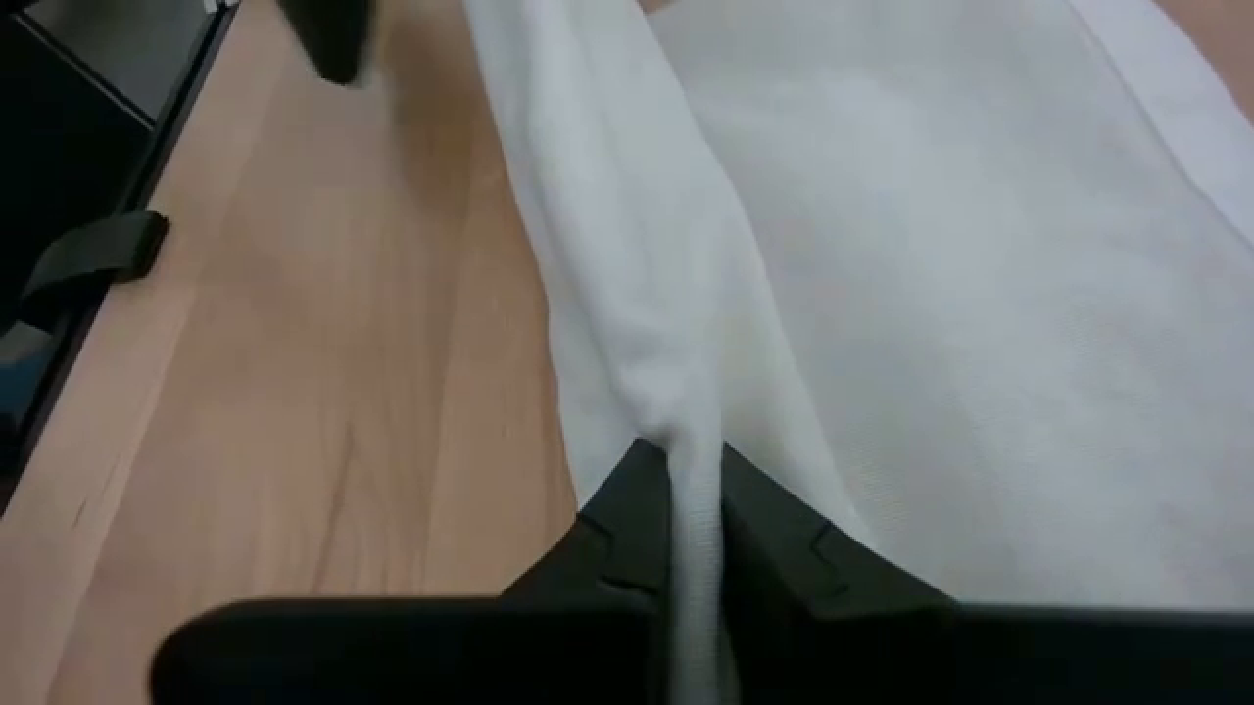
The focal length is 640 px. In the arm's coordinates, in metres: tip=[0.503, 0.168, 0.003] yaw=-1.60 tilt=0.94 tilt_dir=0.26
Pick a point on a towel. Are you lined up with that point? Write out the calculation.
Towel: pixel (661, 435)
Going straight down, the gripper lands at: (693, 462)
Offset right in the image: about -0.002 m
Offset up in the image: about 0.001 m
Image right, in the arm's axes = (cos(yaw), sin(yaw)) = (cos(-1.60), sin(-1.60)) = (-0.029, -1.000)
Image up, in the arm's axes = (-sin(yaw), cos(yaw)) = (1.000, -0.029)
Move = offset right * image right + offset up * image up = -0.002 * (-0.029, -1.000) + 0.001 * (1.000, -0.029) = (0.001, 0.002) m
New position = tip + move = (0.503, 0.168) + (0.001, 0.002) = (0.504, 0.170) m
Length of the move = sqrt(0.001^2 + 0.002^2) = 0.002 m
Lined up (within 0.02 m)? 0.002 < 0.02, so yes
